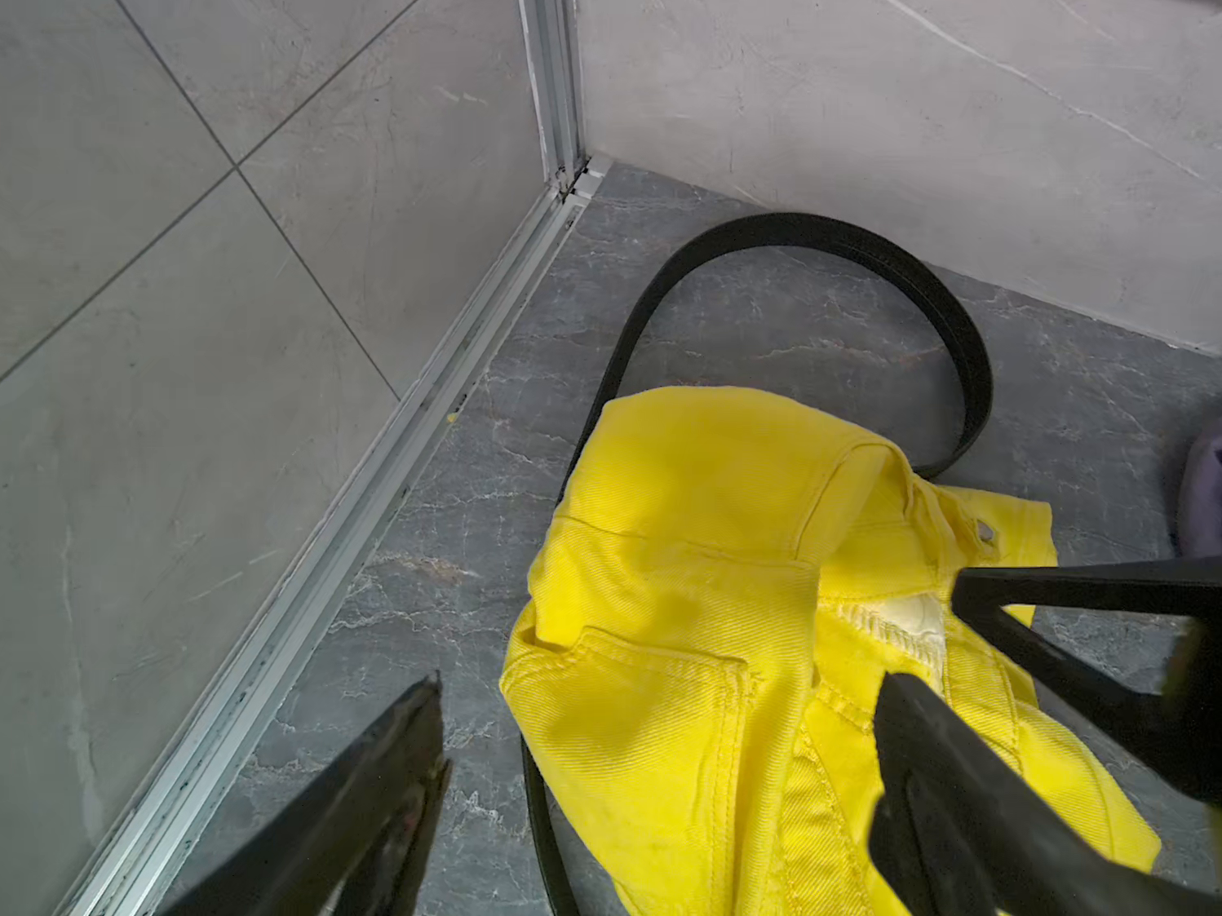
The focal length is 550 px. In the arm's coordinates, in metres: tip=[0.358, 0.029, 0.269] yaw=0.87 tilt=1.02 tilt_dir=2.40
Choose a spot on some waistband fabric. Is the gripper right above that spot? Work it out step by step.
Waistband fabric: pixel (686, 488)
Where the gripper would land: (643, 742)
Gap right in the image ≈ 0.020 m
Gap up in the image ≈ 0.105 m
Image right, in the arm's axes = (cos(yaw), sin(yaw)) = (cos(0.87), sin(0.87)) = (0.645, 0.764)
Image up, in the arm's axes = (-sin(yaw), cos(yaw)) = (-0.764, 0.645)
Move = gap right × image right + gap up × image up = 0.020 × (0.645, 0.764) + 0.105 × (-0.764, 0.645) = (-0.067, 0.083) m
Target = tip + move = (0.358, 0.029) + (-0.067, 0.083) = (0.291, 0.112) m
Length of the move = √((-0.067)² + 0.083²) = 0.107 m
Lined up (within 0.02 m)? 0.107 ≥ 0.02, so no
